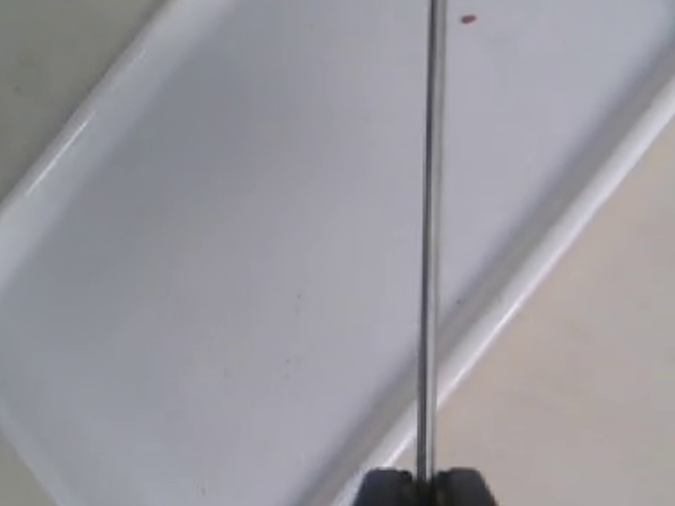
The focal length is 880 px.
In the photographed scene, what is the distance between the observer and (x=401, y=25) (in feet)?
1.022

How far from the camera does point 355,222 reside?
0.293m

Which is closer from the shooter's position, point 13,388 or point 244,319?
point 244,319

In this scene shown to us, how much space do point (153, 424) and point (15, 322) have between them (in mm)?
82

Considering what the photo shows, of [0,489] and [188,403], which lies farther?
[0,489]

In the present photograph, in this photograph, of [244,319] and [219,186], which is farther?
[219,186]

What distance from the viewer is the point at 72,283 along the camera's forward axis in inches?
13.57

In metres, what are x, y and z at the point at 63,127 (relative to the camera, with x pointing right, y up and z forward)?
(-0.111, 0.051, 0.376)

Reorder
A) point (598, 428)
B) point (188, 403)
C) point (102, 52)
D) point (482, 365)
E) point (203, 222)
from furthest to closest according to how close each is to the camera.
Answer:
point (102, 52)
point (203, 222)
point (188, 403)
point (482, 365)
point (598, 428)

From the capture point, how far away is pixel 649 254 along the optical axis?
0.801 ft

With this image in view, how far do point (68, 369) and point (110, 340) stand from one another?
0.064ft

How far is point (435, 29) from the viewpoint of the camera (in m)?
0.304

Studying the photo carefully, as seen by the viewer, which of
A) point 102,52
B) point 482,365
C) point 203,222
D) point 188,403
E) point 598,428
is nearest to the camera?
point 598,428

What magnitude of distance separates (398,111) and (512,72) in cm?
4.1

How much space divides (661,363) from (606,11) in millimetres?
115

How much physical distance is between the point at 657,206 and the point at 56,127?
24.8 cm

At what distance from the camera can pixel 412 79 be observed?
0.302 meters

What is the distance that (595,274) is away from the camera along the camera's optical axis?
24.9 centimetres

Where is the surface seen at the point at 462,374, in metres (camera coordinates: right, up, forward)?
(0.037, -0.036, 0.257)

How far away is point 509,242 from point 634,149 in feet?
0.149

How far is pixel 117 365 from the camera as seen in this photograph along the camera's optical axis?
32.1 centimetres

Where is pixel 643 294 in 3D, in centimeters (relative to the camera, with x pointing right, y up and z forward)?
(8.6, -1.1, 24.1)

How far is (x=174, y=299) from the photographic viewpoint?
0.319m
